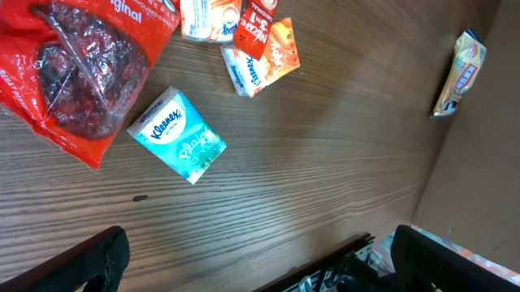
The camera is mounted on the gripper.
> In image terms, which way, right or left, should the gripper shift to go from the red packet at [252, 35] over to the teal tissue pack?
Left.
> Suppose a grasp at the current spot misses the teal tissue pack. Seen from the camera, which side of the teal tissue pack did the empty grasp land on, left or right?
Right.
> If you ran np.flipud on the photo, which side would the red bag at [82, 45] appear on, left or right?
Left.
